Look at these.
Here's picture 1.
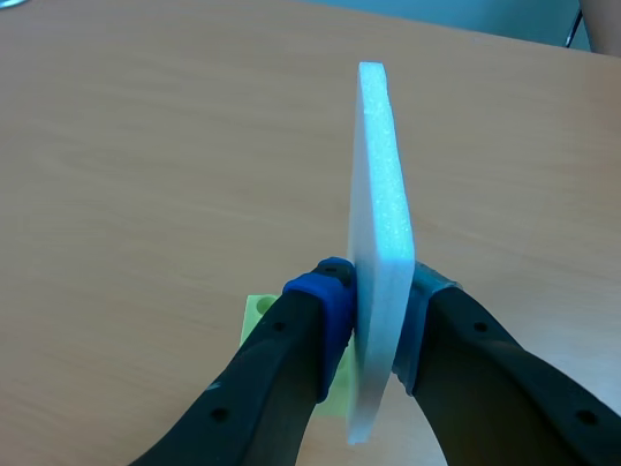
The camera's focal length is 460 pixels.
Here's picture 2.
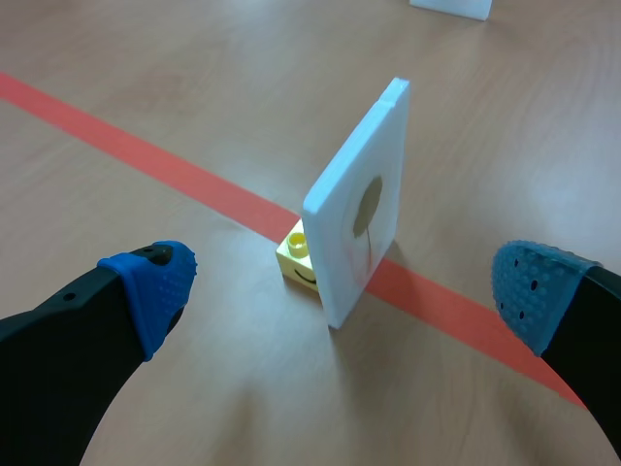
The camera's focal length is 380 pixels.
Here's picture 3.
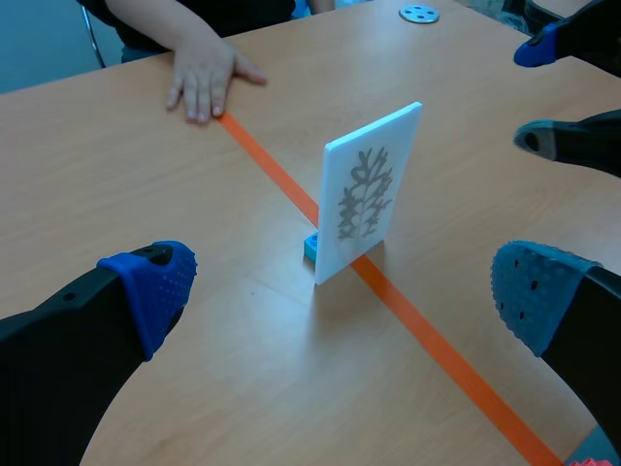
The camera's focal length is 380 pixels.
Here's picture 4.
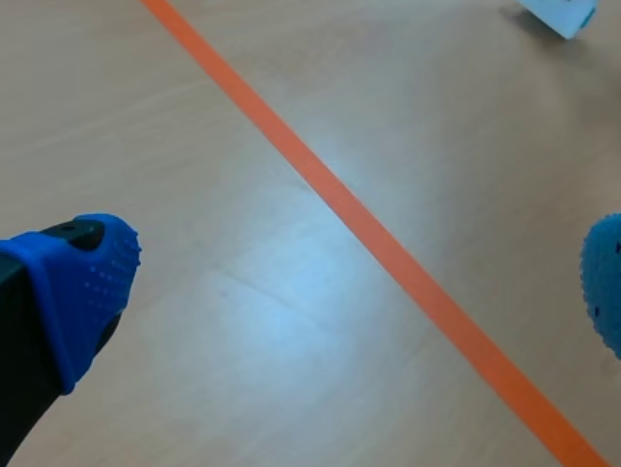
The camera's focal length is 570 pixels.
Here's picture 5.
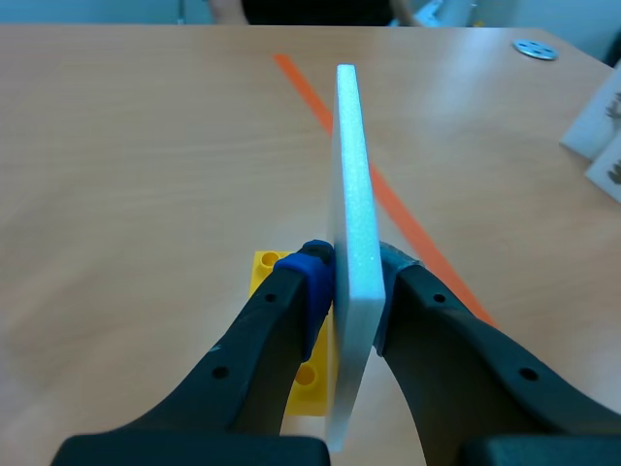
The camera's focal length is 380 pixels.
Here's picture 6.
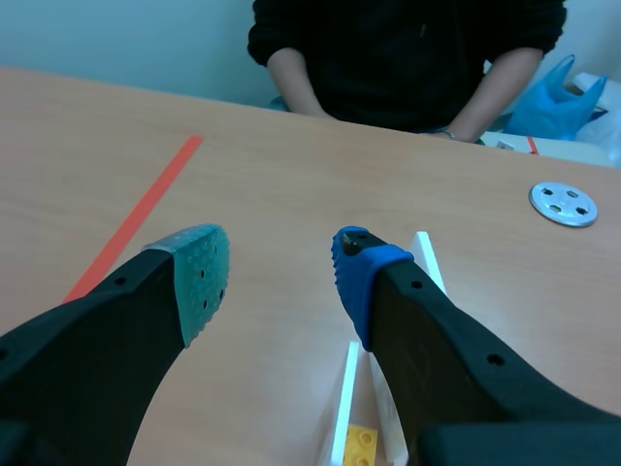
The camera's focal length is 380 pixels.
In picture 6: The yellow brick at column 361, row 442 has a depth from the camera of 28.3 centimetres.
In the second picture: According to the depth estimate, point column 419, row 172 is 20.4 centimetres from the camera.
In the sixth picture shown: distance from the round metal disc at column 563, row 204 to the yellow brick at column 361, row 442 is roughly 38.5 centimetres
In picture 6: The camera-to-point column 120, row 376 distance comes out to 6.8 centimetres.
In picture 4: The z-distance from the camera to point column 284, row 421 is 29.6 centimetres.
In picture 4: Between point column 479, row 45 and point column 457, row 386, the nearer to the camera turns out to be point column 457, row 386.
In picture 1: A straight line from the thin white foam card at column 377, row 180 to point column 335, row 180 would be 17.7 centimetres long.
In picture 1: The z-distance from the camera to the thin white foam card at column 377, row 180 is 8.9 centimetres.
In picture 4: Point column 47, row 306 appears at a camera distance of 8.7 centimetres.
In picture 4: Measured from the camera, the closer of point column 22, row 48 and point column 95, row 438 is point column 95, row 438.
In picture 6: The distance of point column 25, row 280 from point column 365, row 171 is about 38.5 centimetres.
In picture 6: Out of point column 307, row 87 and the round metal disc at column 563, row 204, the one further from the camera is point column 307, row 87.
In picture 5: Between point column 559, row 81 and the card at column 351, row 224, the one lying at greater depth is point column 559, row 81.
